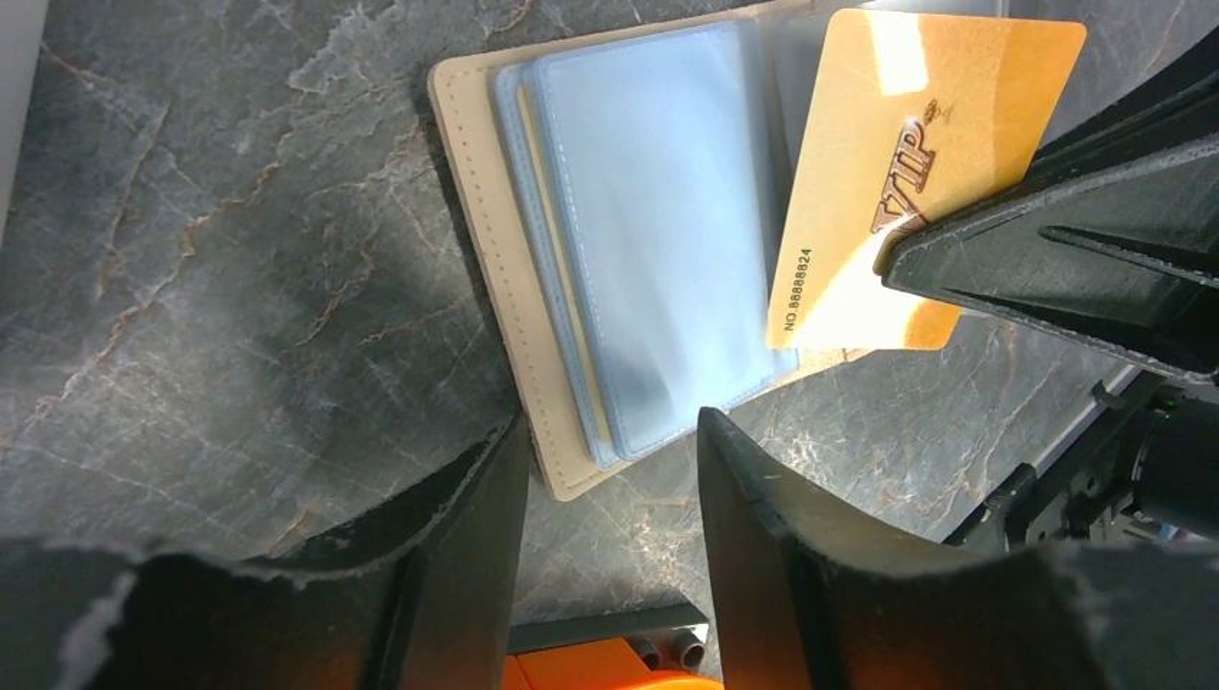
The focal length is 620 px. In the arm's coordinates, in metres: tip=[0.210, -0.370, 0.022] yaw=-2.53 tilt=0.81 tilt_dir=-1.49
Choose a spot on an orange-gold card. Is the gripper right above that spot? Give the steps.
Orange-gold card: pixel (937, 89)
Spot straight below the gripper: (603, 419)
Error right in the picture: about 0.066 m
Error up in the picture: about 0.076 m
Picture right, in the arm's axes = (cos(yaw), sin(yaw)) = (cos(-2.53), sin(-2.53)) = (-0.819, -0.574)
Picture up, in the arm's axes = (-sin(yaw), cos(yaw)) = (0.574, -0.819)
Move = error right * picture right + error up * picture up = 0.066 * (-0.819, -0.574) + 0.076 * (0.574, -0.819) = (-0.010, -0.100) m
Goal = tip + move = (0.210, -0.370) + (-0.010, -0.100) = (0.200, -0.470) m
Distance to move = sqrt((-0.010)^2 + (-0.100)^2) = 0.100 m
Lined up (within 0.02 m)? 0.100 >= 0.02, so no
